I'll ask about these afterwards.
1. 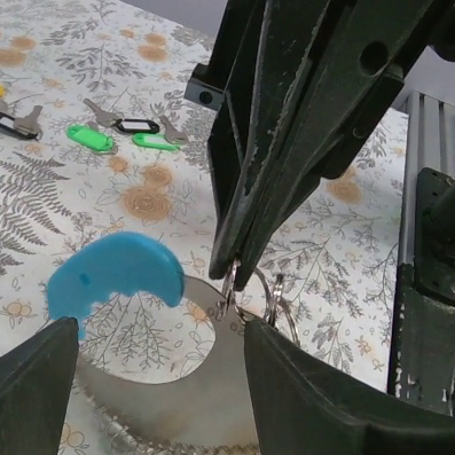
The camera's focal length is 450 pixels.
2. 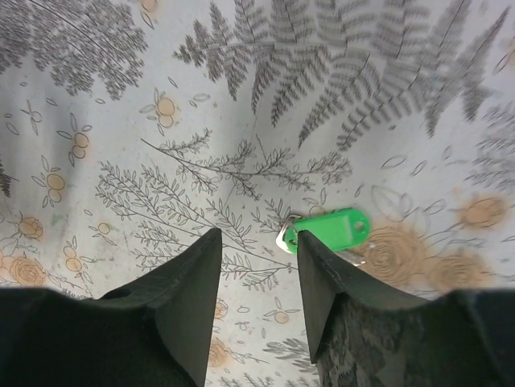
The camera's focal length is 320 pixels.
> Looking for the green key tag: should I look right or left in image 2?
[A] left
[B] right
B
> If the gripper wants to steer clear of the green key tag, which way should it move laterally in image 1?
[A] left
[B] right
B
